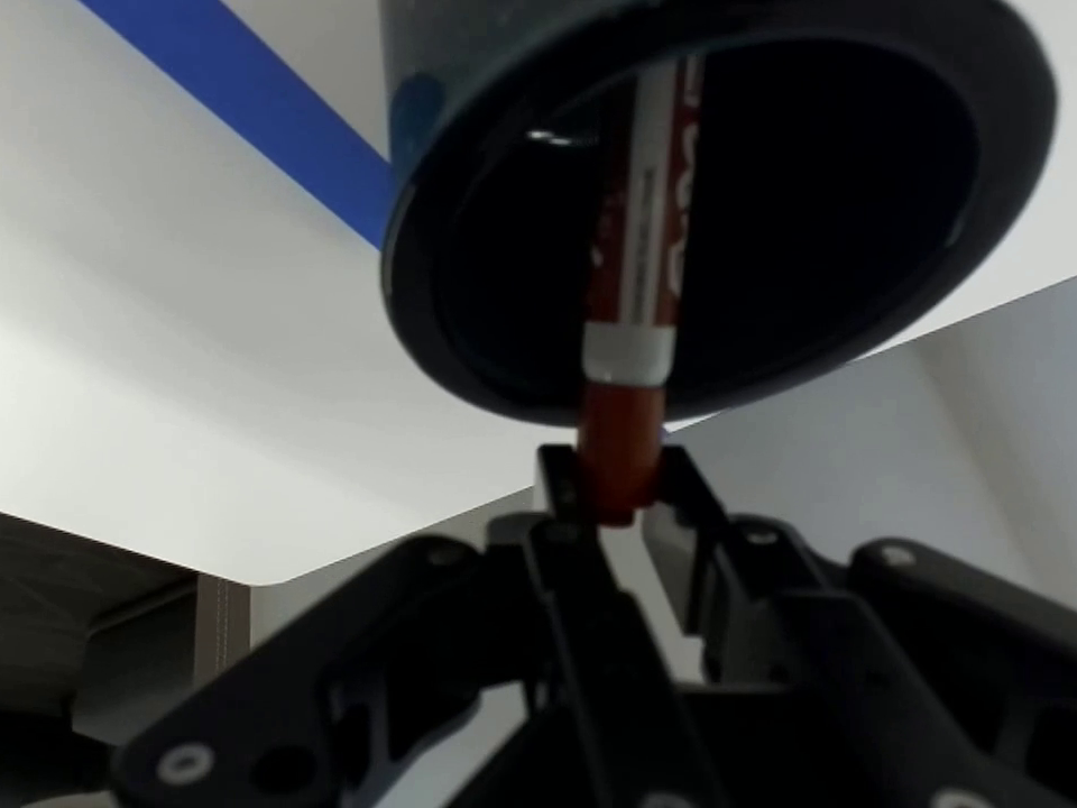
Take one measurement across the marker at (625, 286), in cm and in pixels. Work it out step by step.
Physical size ≈ 1.7 cm
Opposite edges: (589, 283), (682, 293)
Size in the image = sqrt((682 - 589)^2 + (293 - 283)^2) = 94 px
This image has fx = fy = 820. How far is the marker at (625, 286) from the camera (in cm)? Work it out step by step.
Distance from the camera = focal length * physical size / size in the image = 820 * 1.7 / 94 = 14.8 cm
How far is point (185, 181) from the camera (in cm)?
21.9
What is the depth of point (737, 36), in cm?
10.3
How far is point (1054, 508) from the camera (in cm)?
85.1
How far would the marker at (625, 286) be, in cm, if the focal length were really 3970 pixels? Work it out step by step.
Distance from the camera = focal length * physical size / size in the image = 3970 * 1.7 / 94 = 71.8 cm
